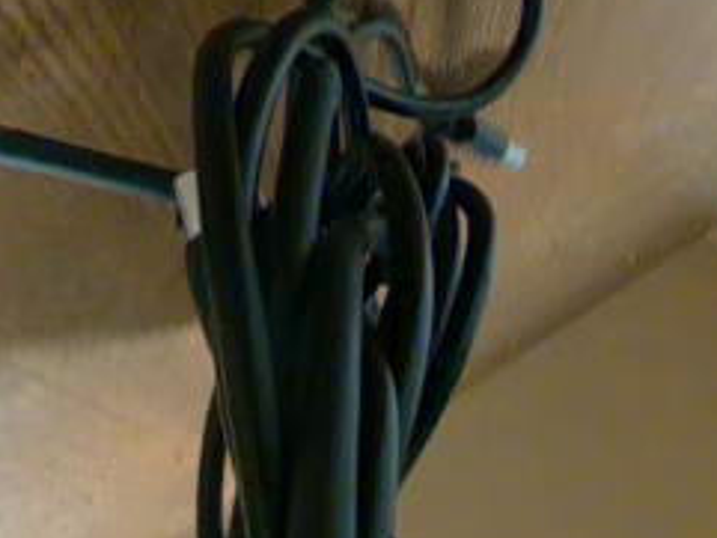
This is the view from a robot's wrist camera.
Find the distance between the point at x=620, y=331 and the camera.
I'd say 92.1 centimetres.
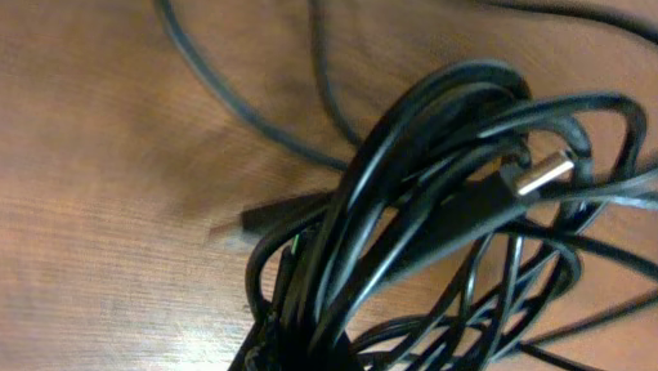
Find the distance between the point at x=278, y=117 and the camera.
I'd say 15.8 centimetres.
